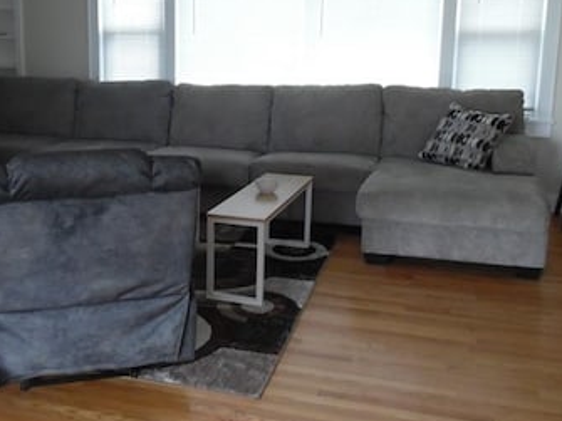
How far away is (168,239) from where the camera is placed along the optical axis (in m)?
2.70

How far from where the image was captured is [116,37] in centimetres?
611

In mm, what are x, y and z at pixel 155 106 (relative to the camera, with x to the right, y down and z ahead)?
(-988, -817, 5657)

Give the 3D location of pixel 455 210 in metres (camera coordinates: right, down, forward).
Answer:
(0.93, 0.00, 4.13)

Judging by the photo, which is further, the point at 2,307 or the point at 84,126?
the point at 84,126

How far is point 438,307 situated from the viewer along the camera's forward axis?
12.3 ft

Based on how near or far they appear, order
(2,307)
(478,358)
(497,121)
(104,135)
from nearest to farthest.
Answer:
(2,307)
(478,358)
(497,121)
(104,135)

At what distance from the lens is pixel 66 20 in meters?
6.14

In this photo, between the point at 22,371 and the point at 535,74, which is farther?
the point at 535,74

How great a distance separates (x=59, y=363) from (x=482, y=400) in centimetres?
157

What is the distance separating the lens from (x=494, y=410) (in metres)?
2.78

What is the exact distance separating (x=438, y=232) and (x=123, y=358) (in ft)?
6.87

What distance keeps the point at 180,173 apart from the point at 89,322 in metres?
0.65

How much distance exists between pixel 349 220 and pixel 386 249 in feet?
2.07

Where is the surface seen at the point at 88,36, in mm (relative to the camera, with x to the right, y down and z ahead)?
(-1664, -1509, 6129)

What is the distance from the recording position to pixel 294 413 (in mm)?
2659

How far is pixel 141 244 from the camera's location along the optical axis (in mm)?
2658

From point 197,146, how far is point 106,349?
293 cm

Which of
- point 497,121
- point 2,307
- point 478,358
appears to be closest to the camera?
point 2,307

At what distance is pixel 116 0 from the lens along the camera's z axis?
604 centimetres

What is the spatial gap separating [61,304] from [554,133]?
13.5 ft

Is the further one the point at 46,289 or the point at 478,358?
the point at 478,358

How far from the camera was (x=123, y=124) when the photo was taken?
18.7ft
